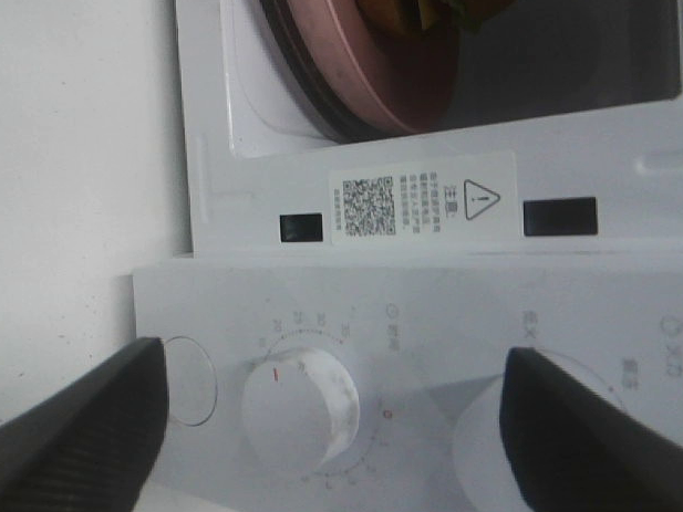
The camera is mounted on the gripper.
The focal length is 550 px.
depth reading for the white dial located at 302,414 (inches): 7.0
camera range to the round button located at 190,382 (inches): 8.9
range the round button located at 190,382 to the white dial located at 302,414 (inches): 2.7
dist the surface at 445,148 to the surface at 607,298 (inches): 3.1
